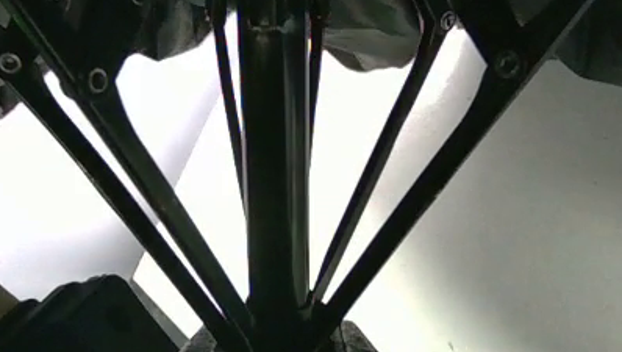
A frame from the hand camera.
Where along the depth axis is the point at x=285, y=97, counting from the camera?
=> 4.5 in
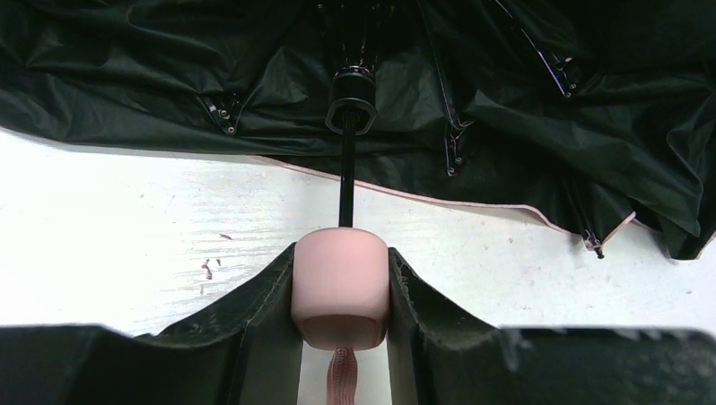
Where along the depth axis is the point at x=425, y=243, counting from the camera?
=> 8.3 in
